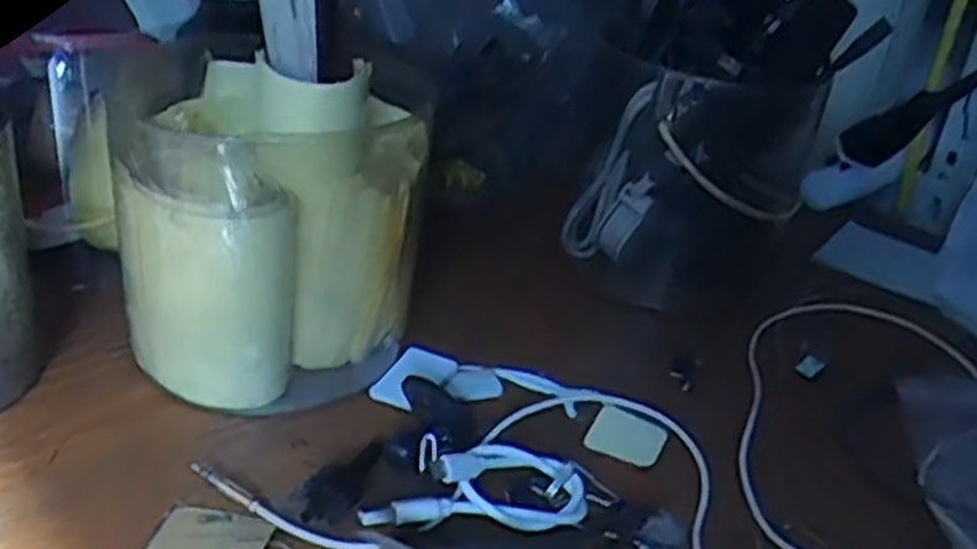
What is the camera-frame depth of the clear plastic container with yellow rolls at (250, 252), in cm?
40.4
